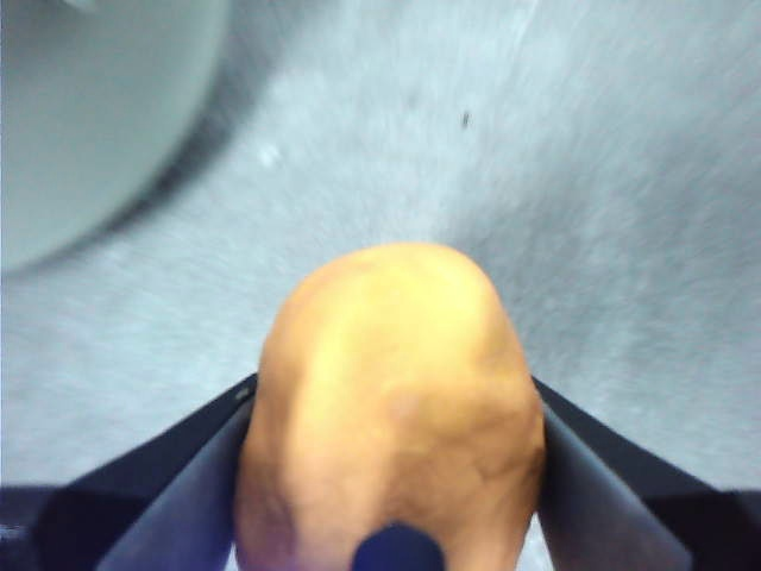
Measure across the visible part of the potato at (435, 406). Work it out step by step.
True size ≈ 5.5 cm
Opposite edges: (253, 406), (541, 406)
Size in the image = 541 − 253 = 288 px
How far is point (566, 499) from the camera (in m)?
0.104
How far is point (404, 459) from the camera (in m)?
0.082
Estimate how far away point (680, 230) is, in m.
0.221
